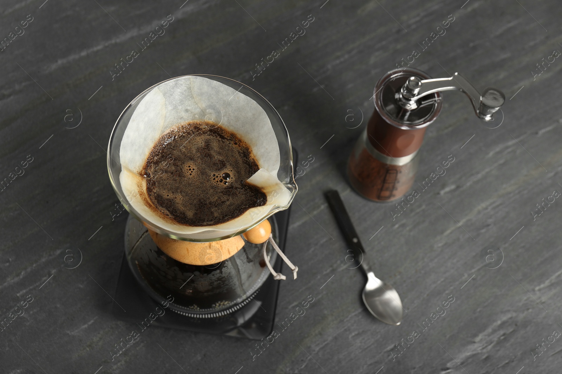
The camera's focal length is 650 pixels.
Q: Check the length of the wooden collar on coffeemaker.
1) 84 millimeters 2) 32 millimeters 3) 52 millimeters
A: 1
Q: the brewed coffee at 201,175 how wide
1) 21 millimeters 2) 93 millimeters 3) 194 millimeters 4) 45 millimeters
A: 2
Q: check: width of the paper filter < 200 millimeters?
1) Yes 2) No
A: 1
